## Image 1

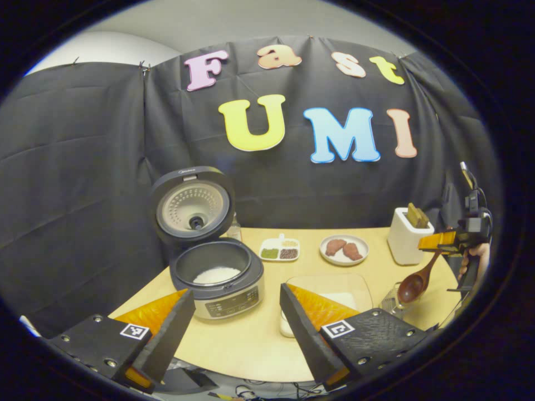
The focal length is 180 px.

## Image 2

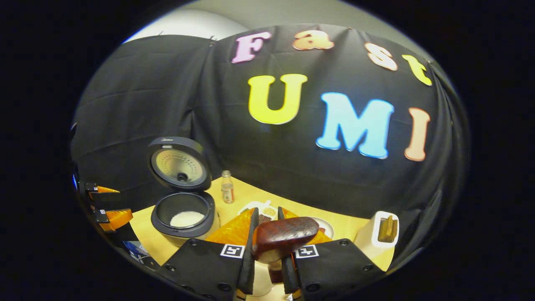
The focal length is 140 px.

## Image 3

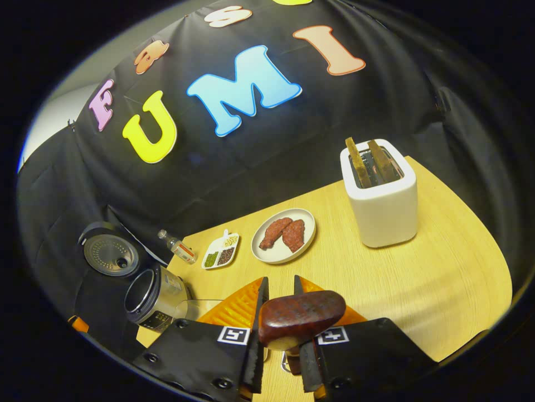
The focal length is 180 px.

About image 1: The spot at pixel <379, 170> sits 32.4 inches from the camera.
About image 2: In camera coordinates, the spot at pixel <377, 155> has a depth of 18.7 inches.
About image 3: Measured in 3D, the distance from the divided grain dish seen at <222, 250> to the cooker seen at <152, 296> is 13.2 inches.
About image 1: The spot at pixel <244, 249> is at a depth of 19.3 inches.
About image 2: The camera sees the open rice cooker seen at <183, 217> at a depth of 16.2 inches.
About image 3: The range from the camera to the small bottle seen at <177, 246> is 25.2 inches.
